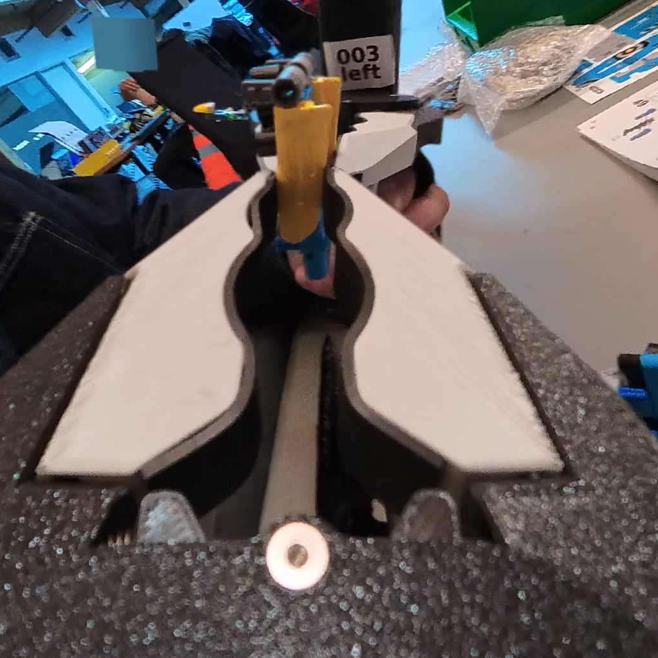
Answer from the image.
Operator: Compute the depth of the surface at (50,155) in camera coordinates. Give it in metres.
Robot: Approx. 4.478 metres.
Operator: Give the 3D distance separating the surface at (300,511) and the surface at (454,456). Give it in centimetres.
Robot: Approx. 24.2 centimetres.
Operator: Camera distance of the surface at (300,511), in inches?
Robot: Approx. 11.7 inches.
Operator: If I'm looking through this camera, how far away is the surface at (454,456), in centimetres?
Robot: Approx. 7.0 centimetres.
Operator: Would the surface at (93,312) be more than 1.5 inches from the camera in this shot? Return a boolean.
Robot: True
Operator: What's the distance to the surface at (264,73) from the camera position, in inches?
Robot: Approx. 5.0 inches.
